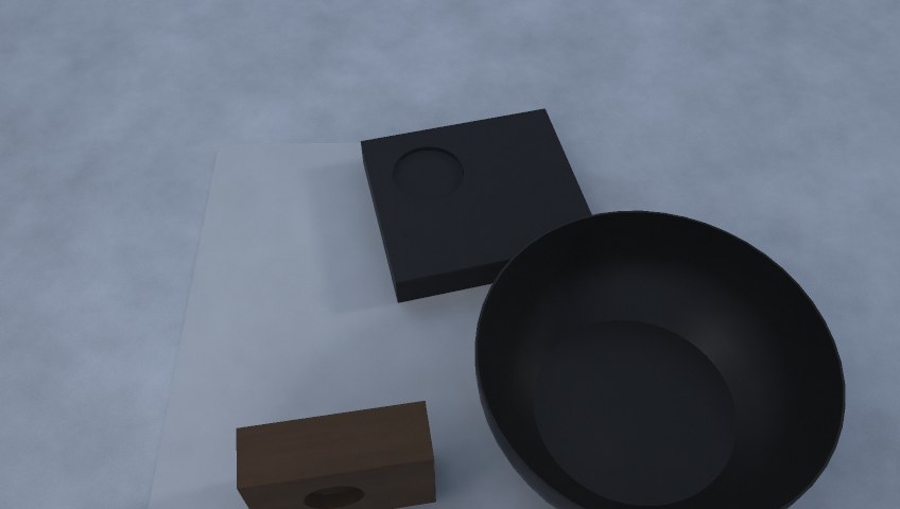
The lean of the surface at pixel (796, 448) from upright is 30 deg.
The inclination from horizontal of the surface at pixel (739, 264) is 81 deg.
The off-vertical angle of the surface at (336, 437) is 90 deg.
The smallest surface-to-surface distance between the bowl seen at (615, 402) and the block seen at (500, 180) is 1.8 centimetres.
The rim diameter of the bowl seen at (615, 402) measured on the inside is 17.9 centimetres.
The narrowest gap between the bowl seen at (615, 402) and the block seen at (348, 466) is 2.7 centimetres.
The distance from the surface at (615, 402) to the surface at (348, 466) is 16.2 centimetres.
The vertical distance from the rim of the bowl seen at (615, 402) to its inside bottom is 6.2 centimetres.
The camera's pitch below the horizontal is 54 deg.
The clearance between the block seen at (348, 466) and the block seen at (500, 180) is 9.5 centimetres.
